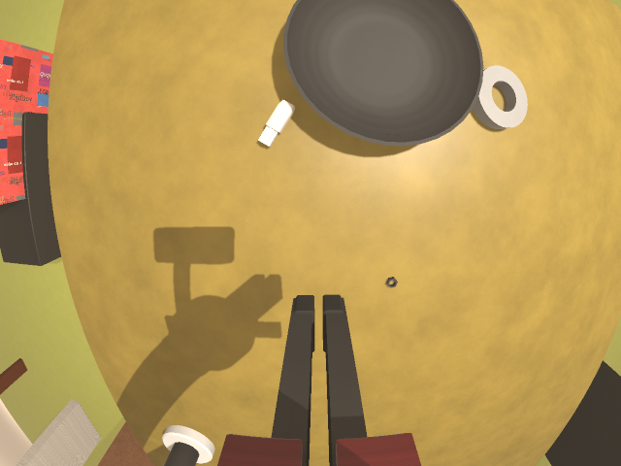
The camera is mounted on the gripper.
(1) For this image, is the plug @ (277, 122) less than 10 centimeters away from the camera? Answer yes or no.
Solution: No.
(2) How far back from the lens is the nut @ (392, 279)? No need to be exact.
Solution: About 28 centimeters.
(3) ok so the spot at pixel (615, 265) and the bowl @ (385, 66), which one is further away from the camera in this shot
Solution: The spot at pixel (615, 265).
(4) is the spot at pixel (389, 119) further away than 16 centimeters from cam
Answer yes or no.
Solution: Yes.
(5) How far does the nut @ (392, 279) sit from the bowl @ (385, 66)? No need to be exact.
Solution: About 21 centimeters.
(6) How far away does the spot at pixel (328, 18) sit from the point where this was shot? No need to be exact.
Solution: About 21 centimeters.
